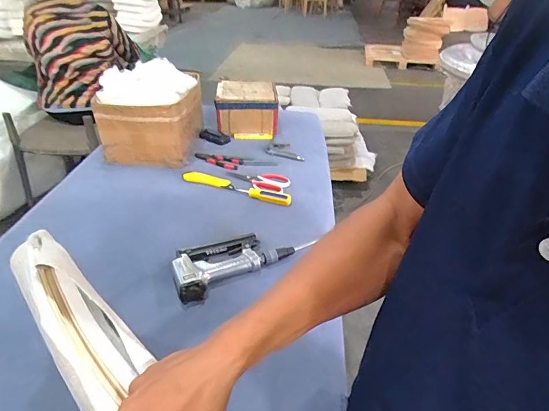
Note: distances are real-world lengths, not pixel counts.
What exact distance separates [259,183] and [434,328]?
810mm

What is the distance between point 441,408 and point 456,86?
2.516 m

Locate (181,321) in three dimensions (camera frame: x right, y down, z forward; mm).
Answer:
(-169, 210, 675)

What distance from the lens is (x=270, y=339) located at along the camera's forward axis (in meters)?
0.321

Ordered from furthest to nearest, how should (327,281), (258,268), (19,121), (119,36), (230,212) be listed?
(19,121) > (119,36) > (230,212) > (258,268) > (327,281)

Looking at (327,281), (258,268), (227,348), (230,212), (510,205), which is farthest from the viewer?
(230,212)

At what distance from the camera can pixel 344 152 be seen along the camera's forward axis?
2318mm

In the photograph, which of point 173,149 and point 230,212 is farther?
point 173,149

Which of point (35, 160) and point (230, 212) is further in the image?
point (35, 160)

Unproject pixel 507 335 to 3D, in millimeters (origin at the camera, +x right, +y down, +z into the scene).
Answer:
(127, 71, 203)

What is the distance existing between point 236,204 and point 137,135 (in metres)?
0.359

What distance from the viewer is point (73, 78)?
1.974 m

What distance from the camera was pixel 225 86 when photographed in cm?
133.1

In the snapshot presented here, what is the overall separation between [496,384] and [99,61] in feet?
7.550

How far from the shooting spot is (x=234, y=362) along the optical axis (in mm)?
300

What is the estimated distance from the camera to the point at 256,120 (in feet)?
4.184

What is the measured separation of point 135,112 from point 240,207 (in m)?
0.390

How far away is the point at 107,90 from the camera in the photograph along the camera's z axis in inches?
43.01

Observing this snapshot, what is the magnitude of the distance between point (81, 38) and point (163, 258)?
1.669 meters

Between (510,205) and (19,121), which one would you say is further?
(19,121)

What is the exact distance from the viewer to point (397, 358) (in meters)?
0.315

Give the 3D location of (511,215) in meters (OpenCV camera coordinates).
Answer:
(0.136, 0.005, 0.213)

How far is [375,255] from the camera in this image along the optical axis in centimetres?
35.9
